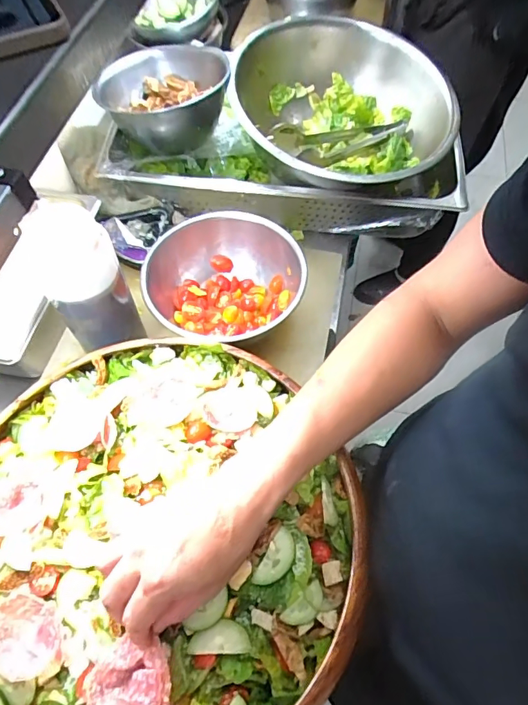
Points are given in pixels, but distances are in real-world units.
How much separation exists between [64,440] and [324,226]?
0.48 meters

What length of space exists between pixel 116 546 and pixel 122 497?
0.04 metres

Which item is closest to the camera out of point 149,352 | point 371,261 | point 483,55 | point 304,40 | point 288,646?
point 288,646

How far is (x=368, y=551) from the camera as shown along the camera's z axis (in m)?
0.38

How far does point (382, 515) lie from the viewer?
372 mm

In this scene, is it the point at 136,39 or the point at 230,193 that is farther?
the point at 136,39

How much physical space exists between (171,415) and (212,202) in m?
0.36

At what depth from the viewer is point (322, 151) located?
737mm

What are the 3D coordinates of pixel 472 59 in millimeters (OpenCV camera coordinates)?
(447, -628, 983)

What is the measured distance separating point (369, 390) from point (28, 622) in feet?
1.07

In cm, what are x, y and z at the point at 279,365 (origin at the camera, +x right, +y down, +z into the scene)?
(2.0, 1.6, 59.1)

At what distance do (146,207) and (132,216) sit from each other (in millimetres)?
33

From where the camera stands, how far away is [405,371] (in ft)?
1.29

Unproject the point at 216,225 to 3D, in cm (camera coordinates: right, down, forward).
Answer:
(-6.3, -16.7, 60.6)

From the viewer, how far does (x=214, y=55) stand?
68.1 centimetres

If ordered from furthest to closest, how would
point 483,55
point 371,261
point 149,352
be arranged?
point 371,261 → point 483,55 → point 149,352

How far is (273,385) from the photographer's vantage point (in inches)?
19.12

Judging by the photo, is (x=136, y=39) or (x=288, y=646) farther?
(x=136, y=39)

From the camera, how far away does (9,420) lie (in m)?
0.45

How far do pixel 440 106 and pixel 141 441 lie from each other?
2.297 ft

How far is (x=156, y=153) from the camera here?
26.49 inches

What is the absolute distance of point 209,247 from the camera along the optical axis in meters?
0.62

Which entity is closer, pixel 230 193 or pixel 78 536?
pixel 78 536
